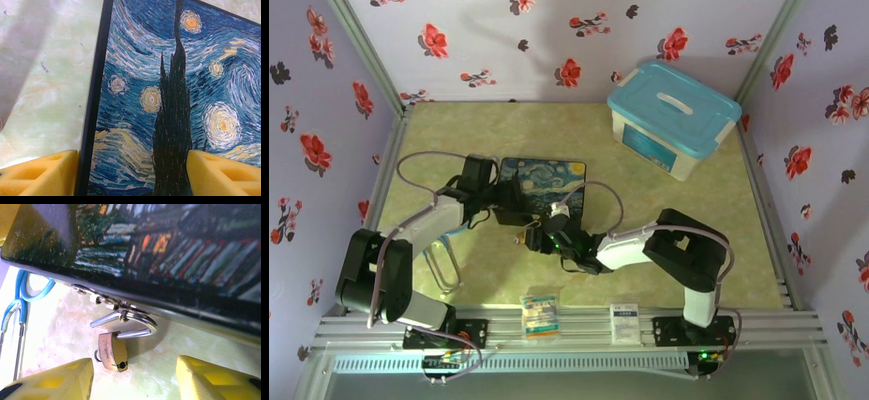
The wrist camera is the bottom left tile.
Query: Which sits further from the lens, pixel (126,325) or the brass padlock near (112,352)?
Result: Pixel (126,325) sits farther back.
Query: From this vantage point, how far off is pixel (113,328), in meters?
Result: Roughly 0.151 m from the viewpoint.
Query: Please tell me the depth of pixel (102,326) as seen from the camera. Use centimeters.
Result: Depth: 16.0 cm.
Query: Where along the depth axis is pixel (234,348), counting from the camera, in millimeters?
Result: It's roughly 93 mm from the lens.
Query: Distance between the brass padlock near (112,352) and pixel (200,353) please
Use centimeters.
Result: 6.1 cm
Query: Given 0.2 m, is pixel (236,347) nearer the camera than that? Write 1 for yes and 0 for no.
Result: 1
